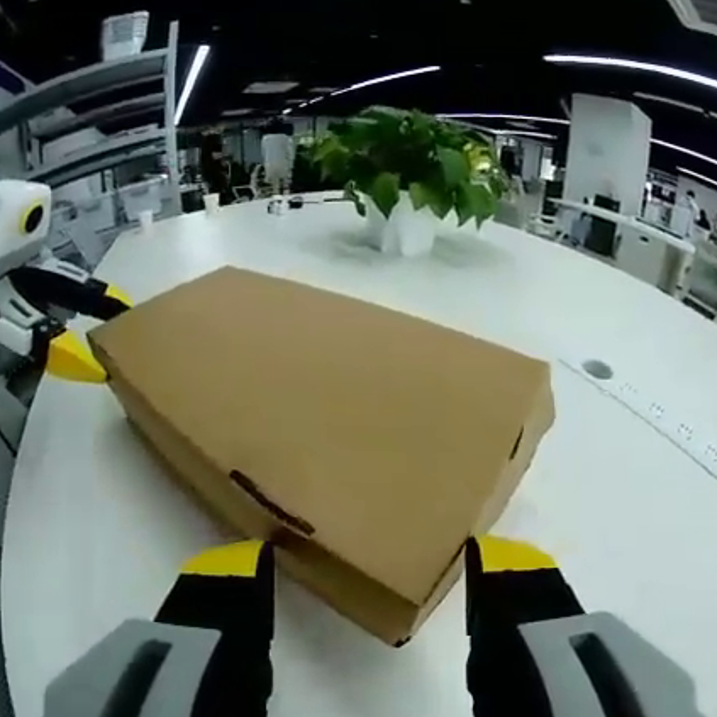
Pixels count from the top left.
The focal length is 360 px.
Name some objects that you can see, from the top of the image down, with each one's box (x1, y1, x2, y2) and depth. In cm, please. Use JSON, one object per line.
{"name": "green potted plant", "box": [312, 107, 509, 256], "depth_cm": 51.8}
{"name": "white chair", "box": [66, 219, 108, 271], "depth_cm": 85.7}

